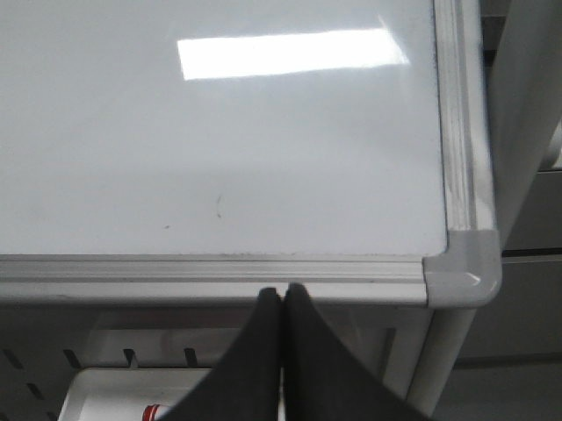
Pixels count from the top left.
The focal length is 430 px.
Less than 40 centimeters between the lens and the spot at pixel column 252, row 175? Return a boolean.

True

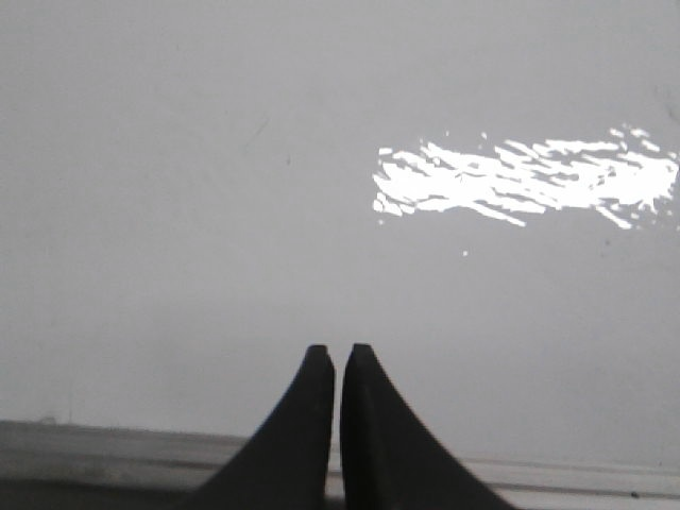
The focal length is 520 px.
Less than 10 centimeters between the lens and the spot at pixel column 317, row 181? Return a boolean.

False

